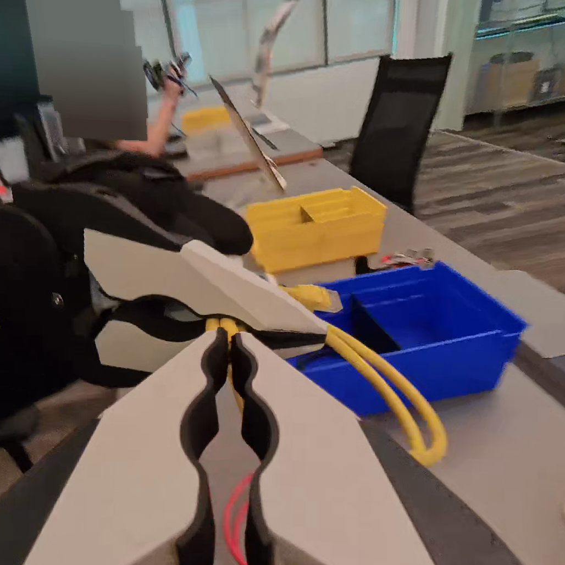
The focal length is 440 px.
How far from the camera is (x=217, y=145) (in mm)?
2197

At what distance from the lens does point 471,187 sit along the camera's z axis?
3.714m

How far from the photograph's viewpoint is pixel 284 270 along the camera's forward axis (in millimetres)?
1057

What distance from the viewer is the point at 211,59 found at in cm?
504.0

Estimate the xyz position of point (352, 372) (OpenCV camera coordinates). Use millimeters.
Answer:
(79, 111, 523)

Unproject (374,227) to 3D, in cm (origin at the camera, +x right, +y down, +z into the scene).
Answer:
(19.4, -10.5, 105.6)

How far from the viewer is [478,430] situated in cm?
54.0

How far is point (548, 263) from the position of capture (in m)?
2.442

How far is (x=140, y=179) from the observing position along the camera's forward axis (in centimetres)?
21.0

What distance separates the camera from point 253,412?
9.9cm

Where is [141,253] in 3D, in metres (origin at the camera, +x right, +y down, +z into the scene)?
(-0.055, -0.010, 0.172)

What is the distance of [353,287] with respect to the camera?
723 mm
